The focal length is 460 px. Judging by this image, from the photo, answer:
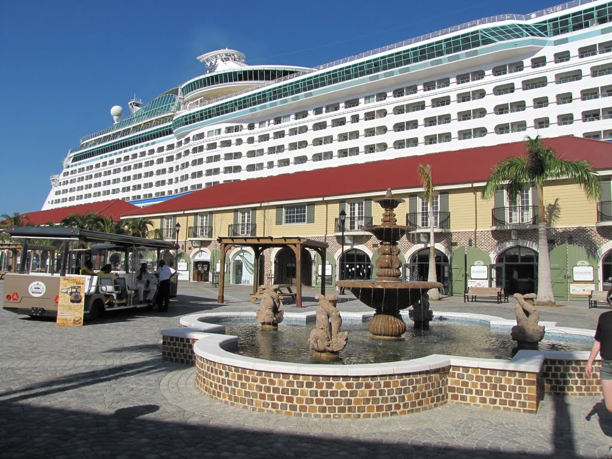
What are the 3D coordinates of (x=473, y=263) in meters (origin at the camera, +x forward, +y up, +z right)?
(27.56, -2.02, 10.01)

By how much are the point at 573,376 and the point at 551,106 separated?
44408mm

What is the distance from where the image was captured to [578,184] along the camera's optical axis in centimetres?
2420

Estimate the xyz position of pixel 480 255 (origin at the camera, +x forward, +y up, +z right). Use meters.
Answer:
(27.39, -1.54, 10.38)

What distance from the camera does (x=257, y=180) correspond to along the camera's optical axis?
44.8m

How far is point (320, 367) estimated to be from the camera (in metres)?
5.70

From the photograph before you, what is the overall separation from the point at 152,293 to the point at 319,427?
12481 millimetres

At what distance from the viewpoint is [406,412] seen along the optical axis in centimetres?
585

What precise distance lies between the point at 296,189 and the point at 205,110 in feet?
123

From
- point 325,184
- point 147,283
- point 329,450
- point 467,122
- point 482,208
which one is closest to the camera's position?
point 329,450

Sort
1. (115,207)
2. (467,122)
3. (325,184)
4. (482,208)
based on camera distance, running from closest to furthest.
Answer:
(482,208) < (325,184) < (467,122) < (115,207)

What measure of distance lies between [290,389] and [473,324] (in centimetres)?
850

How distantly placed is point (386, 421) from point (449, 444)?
2.92 ft

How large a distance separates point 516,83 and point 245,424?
4942cm

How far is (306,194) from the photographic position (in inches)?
1361

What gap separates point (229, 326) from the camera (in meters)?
11.8

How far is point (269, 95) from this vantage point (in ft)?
205

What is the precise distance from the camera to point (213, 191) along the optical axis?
45469mm

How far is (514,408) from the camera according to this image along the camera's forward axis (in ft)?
19.8

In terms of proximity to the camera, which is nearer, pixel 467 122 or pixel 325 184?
pixel 325 184

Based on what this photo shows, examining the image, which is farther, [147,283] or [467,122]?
[467,122]

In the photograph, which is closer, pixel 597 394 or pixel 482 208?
pixel 597 394

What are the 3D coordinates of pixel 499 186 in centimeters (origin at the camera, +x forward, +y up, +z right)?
(2650, 249, 1114)
